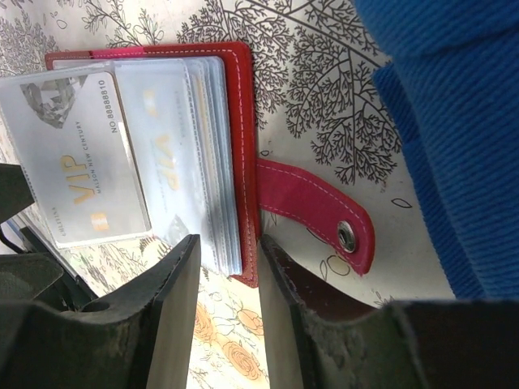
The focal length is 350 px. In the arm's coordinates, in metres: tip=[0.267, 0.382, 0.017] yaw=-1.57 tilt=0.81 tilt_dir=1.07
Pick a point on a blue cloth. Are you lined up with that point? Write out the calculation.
Blue cloth: pixel (473, 85)
Where the gripper would land if lowered vertically: (233, 237)
Error right in the image ≈ 0.073 m
Error up in the image ≈ 0.079 m
Image right, in the arm's axes = (cos(yaw), sin(yaw)) = (cos(-1.57), sin(-1.57)) = (0.001, -1.000)
Image up, in the arm's axes = (-sin(yaw), cos(yaw)) = (1.000, 0.001)
Move = error right × image right + error up × image up = 0.073 × (0.001, -1.000) + 0.079 × (1.000, 0.001) = (0.079, -0.073) m
Goal = tip + move = (0.267, 0.382) + (0.079, -0.073) = (0.346, 0.309) m
Length of the move = √(0.079² + (-0.073)²) = 0.108 m
Lined up (within 0.02 m)? 0.108 ≥ 0.02, so no
